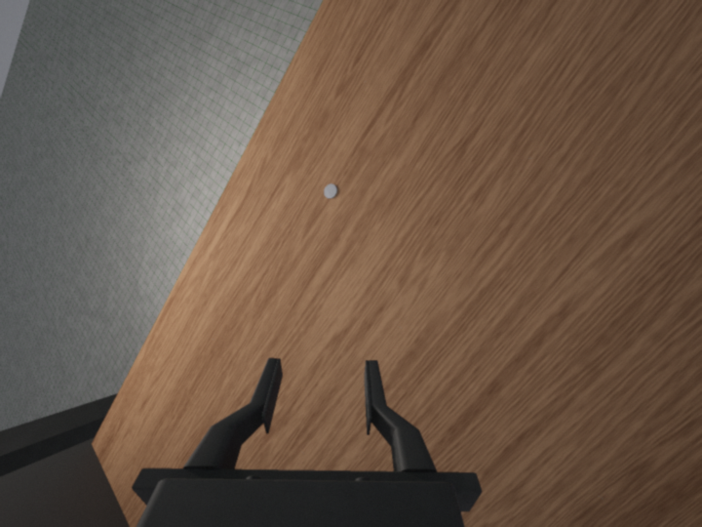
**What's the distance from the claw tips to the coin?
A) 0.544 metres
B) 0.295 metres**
B

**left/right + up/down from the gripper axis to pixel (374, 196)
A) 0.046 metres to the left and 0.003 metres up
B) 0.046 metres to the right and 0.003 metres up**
B

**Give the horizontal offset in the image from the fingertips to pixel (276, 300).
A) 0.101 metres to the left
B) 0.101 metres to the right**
A

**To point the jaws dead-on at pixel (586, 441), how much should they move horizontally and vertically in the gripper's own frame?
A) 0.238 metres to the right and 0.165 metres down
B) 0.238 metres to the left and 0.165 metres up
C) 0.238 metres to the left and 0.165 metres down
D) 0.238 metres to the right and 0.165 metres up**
A

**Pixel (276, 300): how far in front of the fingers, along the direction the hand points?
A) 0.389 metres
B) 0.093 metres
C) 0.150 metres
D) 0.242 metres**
D

